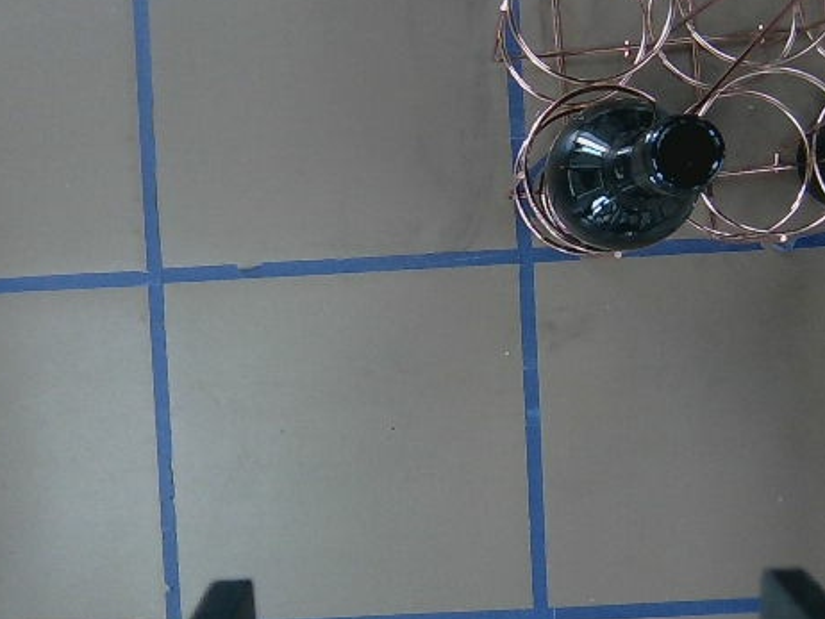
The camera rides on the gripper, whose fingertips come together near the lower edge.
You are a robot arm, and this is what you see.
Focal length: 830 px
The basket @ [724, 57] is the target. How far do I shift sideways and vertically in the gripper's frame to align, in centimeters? Right: 16.1 cm, then up: 16.7 cm
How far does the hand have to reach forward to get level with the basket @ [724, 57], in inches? 14.3 in
